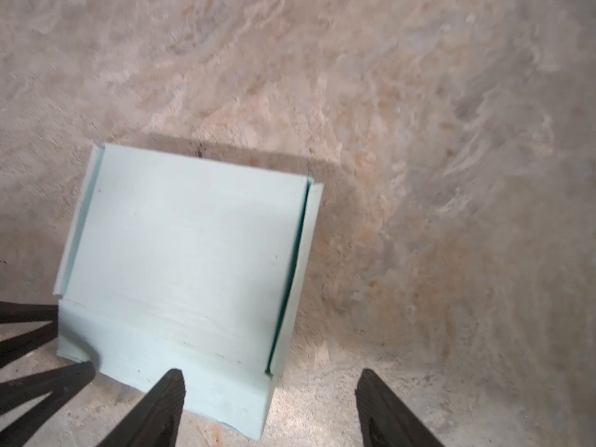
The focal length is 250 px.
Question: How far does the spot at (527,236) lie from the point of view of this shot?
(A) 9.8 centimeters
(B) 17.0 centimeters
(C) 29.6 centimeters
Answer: B

